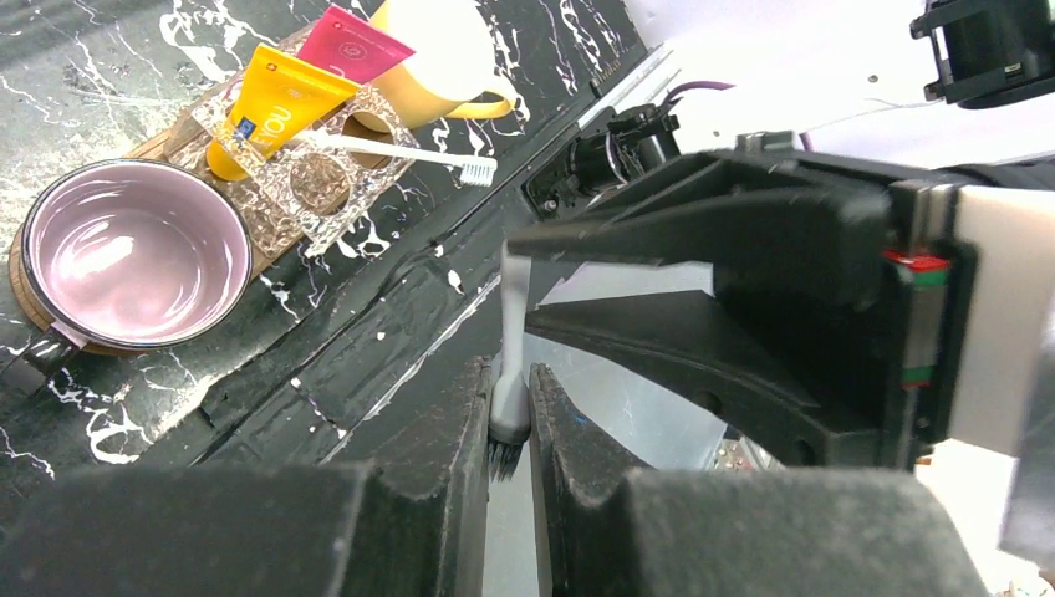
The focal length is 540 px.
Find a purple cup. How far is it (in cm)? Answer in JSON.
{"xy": [137, 249], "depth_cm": 30.9}
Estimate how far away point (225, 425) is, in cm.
36.9
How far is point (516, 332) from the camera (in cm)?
16.1
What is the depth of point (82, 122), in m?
0.32
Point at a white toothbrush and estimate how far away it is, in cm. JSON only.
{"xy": [478, 167], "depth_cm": 33.4}
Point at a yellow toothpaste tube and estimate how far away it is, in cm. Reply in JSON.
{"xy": [291, 92], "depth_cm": 25.4}
